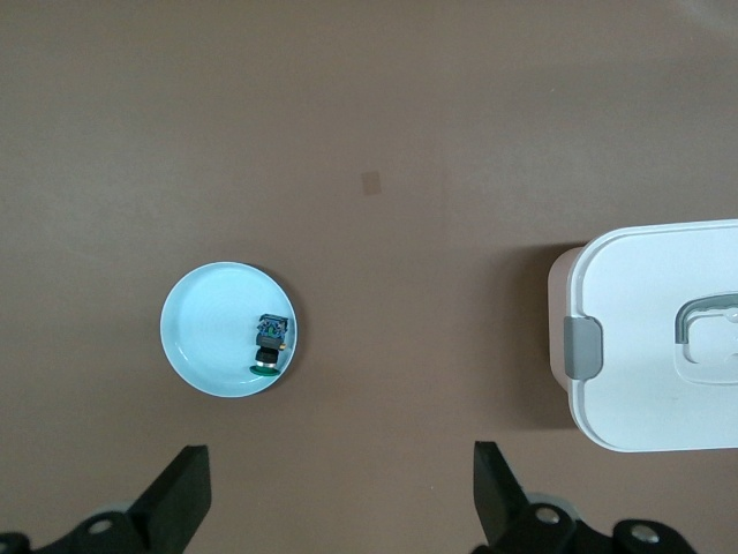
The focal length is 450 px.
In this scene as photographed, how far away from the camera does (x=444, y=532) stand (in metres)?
0.637

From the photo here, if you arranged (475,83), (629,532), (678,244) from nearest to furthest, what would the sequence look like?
(629,532), (678,244), (475,83)

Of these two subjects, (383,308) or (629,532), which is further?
(383,308)

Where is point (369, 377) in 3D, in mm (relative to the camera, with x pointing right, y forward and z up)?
(-4, 619, -133)

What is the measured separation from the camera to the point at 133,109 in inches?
23.20

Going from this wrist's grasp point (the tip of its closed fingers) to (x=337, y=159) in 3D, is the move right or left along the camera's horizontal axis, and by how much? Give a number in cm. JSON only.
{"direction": "left", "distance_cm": 3.6}

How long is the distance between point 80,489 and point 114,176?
45.1 centimetres

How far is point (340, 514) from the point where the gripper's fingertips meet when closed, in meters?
0.546

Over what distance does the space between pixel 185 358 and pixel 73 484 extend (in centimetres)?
25.6

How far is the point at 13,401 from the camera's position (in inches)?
24.76

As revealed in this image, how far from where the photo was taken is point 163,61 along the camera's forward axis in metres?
0.583

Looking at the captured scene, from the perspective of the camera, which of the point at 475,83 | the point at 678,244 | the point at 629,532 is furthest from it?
the point at 475,83

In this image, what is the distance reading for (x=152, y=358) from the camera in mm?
621

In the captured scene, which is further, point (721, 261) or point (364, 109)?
point (364, 109)

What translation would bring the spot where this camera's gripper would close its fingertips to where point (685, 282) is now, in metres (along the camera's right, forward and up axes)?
(0.324, 0.280, 0.062)

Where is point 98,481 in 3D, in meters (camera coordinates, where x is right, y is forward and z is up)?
(-0.395, 0.638, -0.288)

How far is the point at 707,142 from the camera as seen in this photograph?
58.3cm

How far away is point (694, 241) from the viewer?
43.9 centimetres

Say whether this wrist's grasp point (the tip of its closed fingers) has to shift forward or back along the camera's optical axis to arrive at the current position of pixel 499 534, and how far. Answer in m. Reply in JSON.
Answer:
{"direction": "back", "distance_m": 0.054}

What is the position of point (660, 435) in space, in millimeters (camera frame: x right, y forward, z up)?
(300, 462, -160)

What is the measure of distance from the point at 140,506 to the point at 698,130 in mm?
722

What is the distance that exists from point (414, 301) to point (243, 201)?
0.874ft

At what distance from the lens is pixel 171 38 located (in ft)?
1.904

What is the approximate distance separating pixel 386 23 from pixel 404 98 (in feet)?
0.321

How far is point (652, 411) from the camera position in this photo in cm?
46.0

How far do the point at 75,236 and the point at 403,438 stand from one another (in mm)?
530
